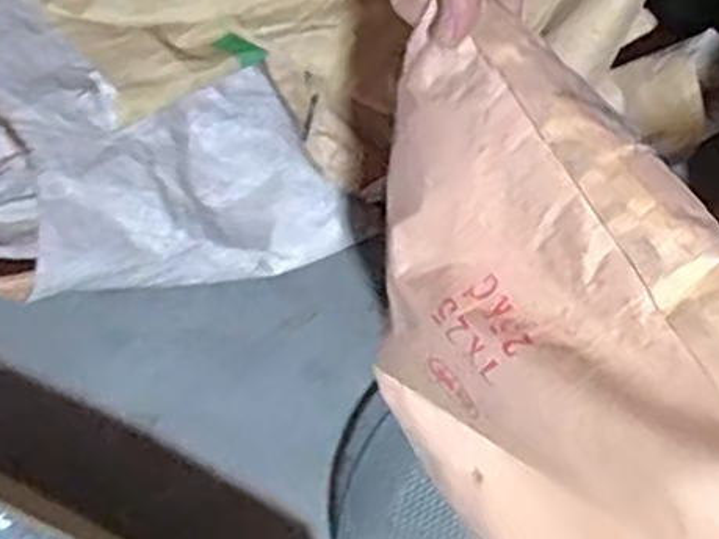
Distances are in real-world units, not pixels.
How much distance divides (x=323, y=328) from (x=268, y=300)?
68 mm

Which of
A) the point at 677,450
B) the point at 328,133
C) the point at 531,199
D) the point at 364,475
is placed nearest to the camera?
the point at 677,450

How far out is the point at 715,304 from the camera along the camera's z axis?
1.328ft

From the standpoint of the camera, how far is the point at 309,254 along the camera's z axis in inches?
40.76

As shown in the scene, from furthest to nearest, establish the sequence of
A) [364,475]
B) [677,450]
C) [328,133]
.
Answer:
[328,133] > [364,475] > [677,450]

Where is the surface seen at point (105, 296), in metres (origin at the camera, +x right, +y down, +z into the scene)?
(-0.268, 0.031, 1.013)

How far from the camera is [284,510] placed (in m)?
0.950

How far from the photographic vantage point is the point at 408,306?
1.721 feet

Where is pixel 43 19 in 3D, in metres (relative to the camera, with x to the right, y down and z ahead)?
(-0.309, -0.245, 0.959)

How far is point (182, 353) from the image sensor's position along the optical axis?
100.4cm

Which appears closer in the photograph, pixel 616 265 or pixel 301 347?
pixel 616 265

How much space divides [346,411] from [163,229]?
0.270 meters

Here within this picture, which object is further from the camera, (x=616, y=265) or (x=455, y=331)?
(x=455, y=331)

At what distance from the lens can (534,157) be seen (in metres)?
0.449

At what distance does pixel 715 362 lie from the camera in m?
0.393

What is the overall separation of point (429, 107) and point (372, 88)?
0.500 metres

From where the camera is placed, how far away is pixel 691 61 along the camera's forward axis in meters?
0.864

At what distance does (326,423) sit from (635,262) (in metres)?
0.616

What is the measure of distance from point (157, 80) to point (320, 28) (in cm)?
17.0

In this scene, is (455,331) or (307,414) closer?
(455,331)

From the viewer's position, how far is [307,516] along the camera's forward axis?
3.113 ft

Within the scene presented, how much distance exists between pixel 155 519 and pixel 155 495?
0.088ft

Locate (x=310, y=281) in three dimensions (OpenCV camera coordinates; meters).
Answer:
(-0.052, 0.014, 1.036)
